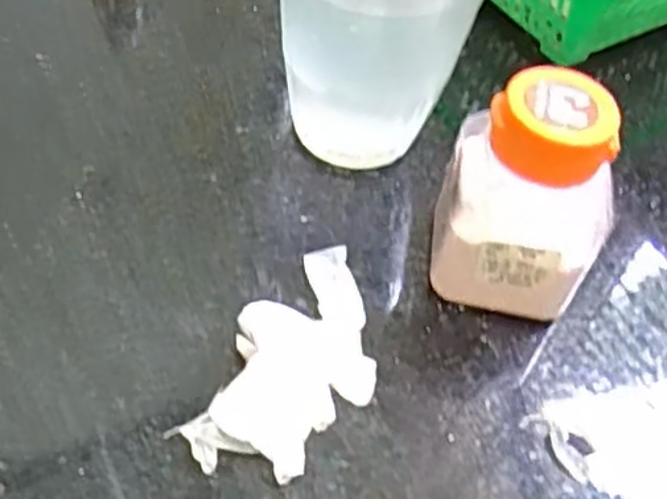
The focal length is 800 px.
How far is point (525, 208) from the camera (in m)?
0.21
